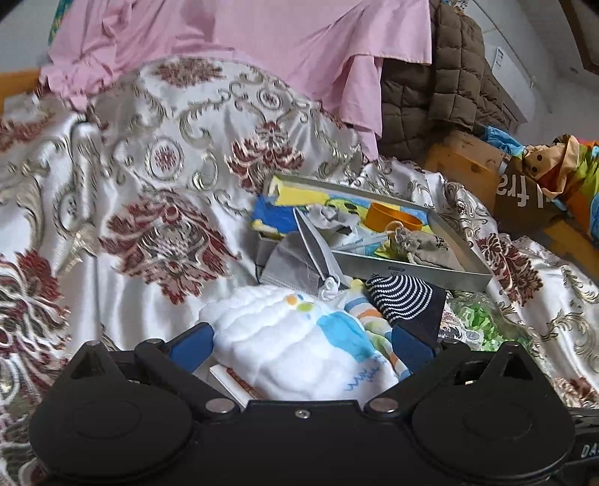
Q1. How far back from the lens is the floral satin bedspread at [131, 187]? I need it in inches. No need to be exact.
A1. About 12 inches.

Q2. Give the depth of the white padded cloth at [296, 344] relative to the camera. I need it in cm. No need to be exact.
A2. About 14 centimetres.

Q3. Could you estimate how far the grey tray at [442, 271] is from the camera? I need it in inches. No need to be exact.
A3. About 14 inches.

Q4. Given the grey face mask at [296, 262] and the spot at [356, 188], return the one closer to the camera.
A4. The grey face mask at [296, 262].

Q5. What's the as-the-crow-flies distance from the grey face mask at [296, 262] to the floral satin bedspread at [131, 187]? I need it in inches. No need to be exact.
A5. About 9 inches.

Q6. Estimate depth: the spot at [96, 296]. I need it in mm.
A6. About 145 millimetres.

